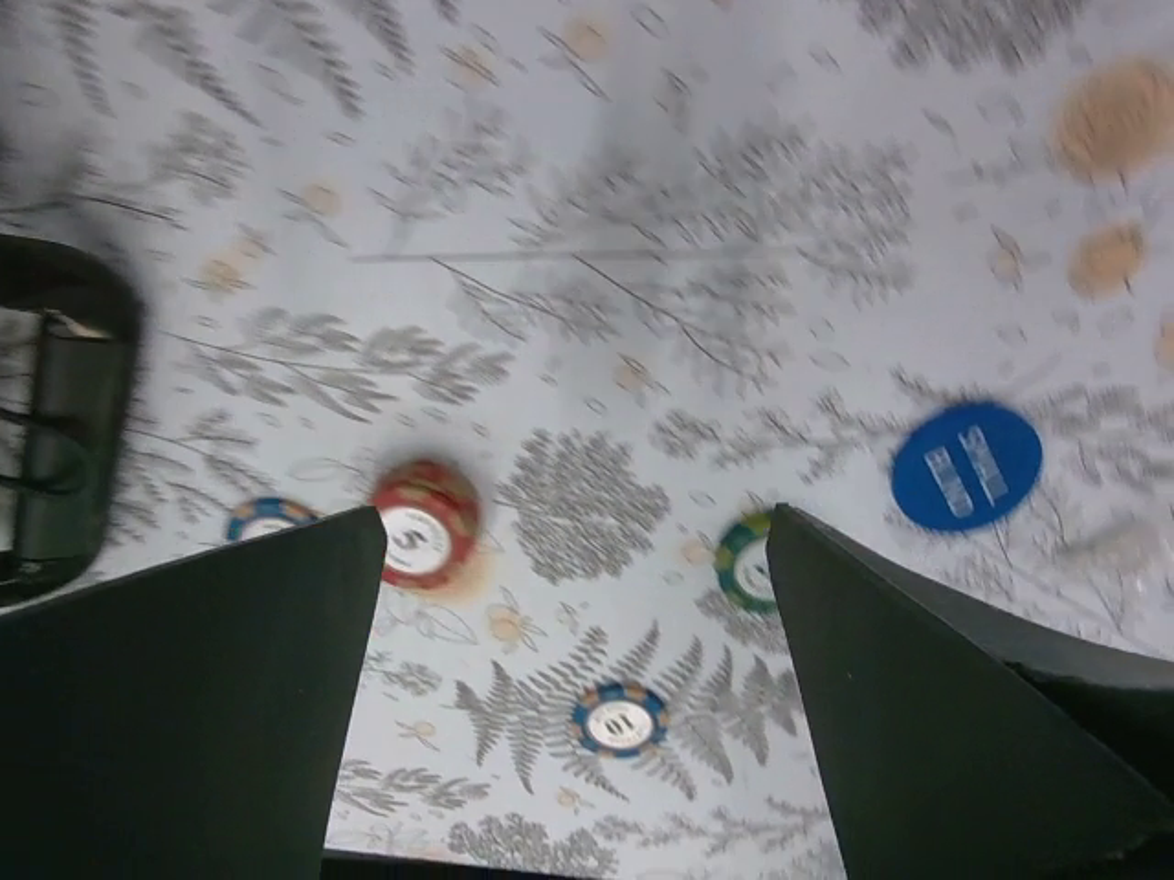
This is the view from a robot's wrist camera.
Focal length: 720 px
distance camera to the plain blue disc at pixel [967, 466] ... 239 millimetres
the plain blue disc at pixel [967, 466] span across ... 49 millimetres
